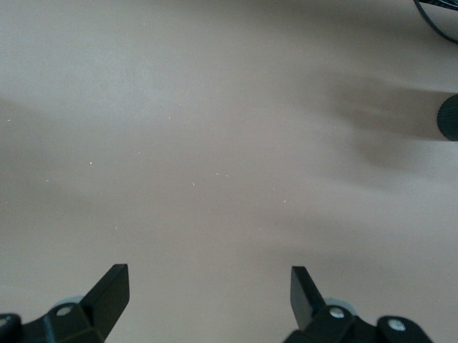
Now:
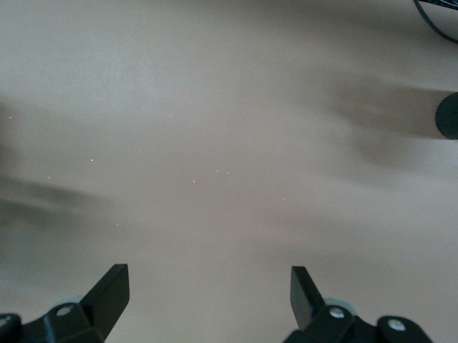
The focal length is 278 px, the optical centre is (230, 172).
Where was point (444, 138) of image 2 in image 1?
[446, 139]
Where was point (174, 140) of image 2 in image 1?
[174, 142]
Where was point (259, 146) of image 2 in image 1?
[259, 148]
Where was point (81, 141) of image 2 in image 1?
[80, 144]
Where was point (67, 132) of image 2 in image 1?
[66, 135]
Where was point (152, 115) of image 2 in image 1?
[151, 117]
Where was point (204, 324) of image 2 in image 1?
[204, 328]
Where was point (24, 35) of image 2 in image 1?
[23, 38]
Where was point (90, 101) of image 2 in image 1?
[89, 103]
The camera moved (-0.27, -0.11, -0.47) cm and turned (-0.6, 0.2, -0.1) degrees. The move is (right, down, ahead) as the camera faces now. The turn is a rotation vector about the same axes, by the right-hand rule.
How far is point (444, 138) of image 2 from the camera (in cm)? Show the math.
Match in image 1: (446, 139)
Lens distortion: small
Without the rotation = (446, 139) rotated by (0.6, -0.2, 0.1) degrees = (445, 137)
Disparity in x = 445 - 444 = 1 px, too small to triangulate
Estimated depth ~ 55.9 cm
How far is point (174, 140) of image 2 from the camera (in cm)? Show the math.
Match in image 1: (174, 142)
Lens distortion: small
Without the rotation = (174, 142) rotated by (0.6, -0.2, 0.1) degrees = (173, 139)
Disparity in x = 173 - 174 = -1 px, too small to triangulate
Estimated depth ~ 56.8 cm
